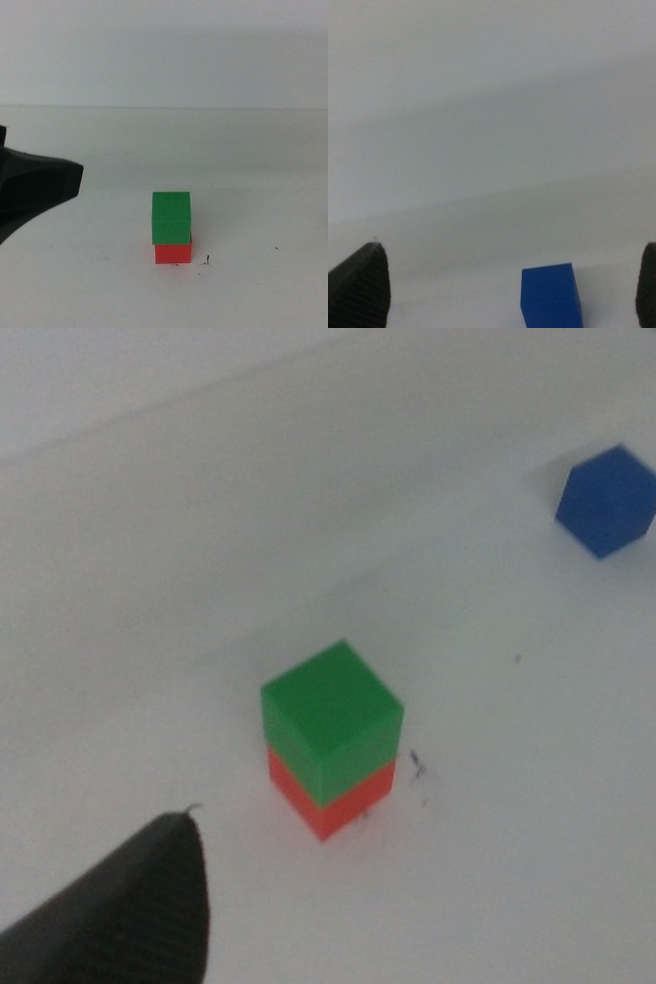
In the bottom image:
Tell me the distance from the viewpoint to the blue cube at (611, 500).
~57 centimeters
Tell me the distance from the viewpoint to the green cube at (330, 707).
~40 centimeters
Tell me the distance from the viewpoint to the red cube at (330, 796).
~43 centimeters
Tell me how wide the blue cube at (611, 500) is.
~7 centimeters
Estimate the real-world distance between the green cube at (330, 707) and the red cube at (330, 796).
~5 centimeters
